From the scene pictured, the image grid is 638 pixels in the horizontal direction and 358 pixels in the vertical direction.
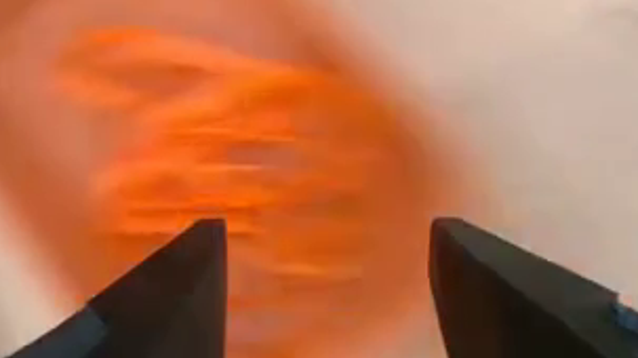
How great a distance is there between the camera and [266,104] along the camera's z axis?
0.656 feet

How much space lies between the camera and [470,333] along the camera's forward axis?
93mm

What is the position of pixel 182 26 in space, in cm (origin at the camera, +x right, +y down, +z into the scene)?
(-4.2, -4.7, 20.6)

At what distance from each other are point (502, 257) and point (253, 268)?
0.386 feet

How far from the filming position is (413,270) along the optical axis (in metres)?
0.196

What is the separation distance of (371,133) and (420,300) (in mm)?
49

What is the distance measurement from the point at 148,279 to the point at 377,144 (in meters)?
0.123

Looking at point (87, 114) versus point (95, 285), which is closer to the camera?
point (95, 285)

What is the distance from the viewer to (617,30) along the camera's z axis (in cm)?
18.8

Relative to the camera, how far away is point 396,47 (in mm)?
198

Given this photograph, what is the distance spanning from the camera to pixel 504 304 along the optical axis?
0.083 m

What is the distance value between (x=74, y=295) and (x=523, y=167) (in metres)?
0.126

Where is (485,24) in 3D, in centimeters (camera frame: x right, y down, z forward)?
(4.6, -4.4, 19.4)

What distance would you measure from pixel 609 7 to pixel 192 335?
0.518 feet

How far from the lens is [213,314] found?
91 mm

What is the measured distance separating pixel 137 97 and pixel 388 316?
0.325ft

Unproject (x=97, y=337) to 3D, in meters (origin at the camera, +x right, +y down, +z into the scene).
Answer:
(-0.022, 0.016, 0.067)

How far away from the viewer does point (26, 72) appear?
210 mm

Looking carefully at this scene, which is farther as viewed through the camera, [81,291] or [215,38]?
[215,38]

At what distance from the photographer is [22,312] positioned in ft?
0.715

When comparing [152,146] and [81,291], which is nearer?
[81,291]
